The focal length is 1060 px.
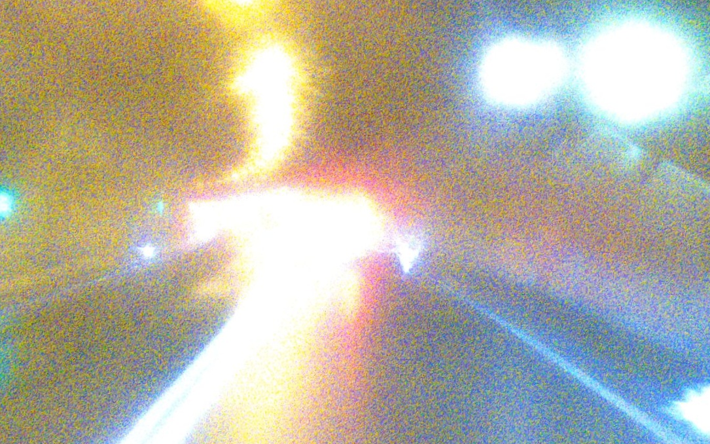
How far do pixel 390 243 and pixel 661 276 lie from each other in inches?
665

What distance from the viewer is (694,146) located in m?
11.9

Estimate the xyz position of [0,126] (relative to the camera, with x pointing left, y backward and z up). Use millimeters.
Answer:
(6707, -20163, 1731)

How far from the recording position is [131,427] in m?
7.37

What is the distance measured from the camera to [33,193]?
21920 mm

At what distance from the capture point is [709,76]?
11.3m

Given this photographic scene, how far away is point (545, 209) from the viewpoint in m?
20.0

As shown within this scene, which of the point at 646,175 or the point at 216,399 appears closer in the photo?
the point at 216,399

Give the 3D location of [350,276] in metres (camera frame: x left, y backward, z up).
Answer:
(0.13, -29.43, -1.43)

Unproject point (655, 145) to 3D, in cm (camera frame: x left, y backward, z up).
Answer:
(-376, -1313, 92)

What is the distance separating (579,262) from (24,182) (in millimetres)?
11490

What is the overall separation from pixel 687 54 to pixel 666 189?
7.02 feet

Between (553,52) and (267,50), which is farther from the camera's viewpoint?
(267,50)

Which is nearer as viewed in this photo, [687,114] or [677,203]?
[687,114]

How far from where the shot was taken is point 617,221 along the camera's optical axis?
14584mm

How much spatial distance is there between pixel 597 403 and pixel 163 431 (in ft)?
11.6

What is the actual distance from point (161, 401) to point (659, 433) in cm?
360

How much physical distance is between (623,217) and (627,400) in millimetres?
6332

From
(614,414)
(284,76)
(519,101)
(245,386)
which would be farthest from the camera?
(284,76)

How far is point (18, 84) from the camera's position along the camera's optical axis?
2074 centimetres

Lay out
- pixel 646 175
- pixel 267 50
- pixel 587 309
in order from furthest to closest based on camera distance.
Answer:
1. pixel 267 50
2. pixel 587 309
3. pixel 646 175

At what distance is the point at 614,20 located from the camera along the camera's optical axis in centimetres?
1354

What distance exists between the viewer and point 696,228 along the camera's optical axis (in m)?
11.6
